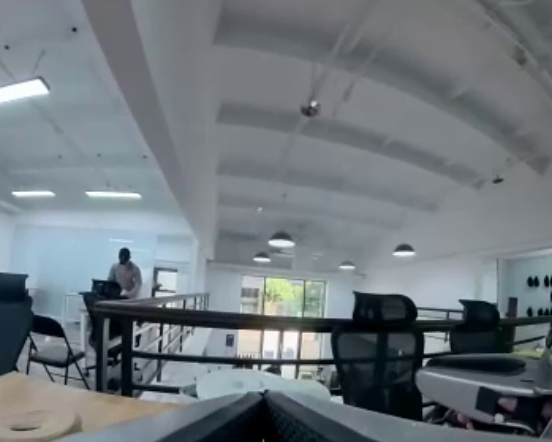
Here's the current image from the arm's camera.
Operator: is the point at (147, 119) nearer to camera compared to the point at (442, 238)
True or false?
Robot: True.
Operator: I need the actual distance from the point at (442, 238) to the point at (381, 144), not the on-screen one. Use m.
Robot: 3.06
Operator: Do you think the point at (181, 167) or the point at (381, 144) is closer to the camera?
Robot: point at (181, 167)
